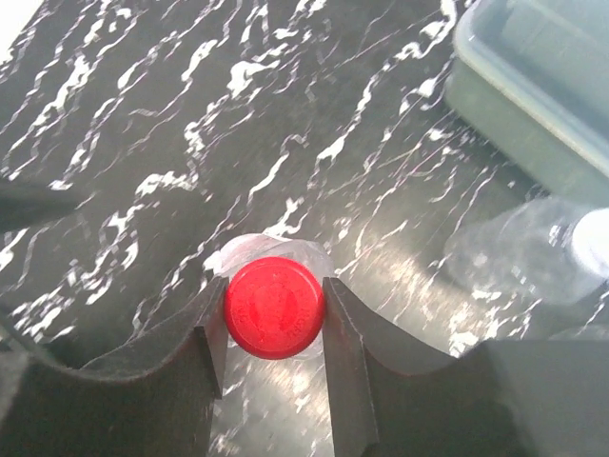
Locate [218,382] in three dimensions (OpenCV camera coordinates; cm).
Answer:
(-2.3, 4.1, 10.9)

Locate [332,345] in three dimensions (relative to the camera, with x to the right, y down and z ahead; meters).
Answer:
(0.007, 0.032, 0.112)

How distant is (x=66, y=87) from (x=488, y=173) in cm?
45.6

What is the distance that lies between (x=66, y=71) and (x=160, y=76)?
0.374ft

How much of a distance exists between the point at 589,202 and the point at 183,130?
37.5 cm

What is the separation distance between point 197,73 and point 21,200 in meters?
0.294

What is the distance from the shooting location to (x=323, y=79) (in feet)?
1.384

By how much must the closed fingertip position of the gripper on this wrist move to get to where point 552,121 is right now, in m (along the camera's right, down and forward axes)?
(0.177, -0.093, 0.137)

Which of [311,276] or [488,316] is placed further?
[488,316]

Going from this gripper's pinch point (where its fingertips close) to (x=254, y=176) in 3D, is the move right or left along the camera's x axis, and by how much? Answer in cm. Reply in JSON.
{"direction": "left", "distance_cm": 4.1}

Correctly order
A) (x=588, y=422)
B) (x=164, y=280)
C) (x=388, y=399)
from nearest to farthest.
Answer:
(x=588, y=422), (x=388, y=399), (x=164, y=280)

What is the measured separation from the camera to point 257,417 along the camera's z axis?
0.386m

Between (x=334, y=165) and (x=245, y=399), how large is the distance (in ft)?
0.794

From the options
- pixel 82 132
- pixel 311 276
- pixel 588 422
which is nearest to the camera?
pixel 588 422

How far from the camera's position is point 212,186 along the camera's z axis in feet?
1.371

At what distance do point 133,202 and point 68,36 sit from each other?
21.4 centimetres

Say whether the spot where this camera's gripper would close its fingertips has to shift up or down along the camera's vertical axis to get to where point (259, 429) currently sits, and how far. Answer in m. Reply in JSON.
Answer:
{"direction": "down", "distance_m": 0.170}

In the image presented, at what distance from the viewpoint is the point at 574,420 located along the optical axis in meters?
0.031

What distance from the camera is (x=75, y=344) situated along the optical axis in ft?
1.345

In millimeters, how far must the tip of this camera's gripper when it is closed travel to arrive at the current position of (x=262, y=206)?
268

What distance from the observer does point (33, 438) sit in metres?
0.034

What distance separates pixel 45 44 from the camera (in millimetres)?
456

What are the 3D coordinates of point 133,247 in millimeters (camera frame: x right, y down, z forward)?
(-178, 19, 417)

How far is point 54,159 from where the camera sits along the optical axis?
0.438m

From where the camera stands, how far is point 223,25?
0.439 metres

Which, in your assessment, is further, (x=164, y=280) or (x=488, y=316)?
(x=164, y=280)
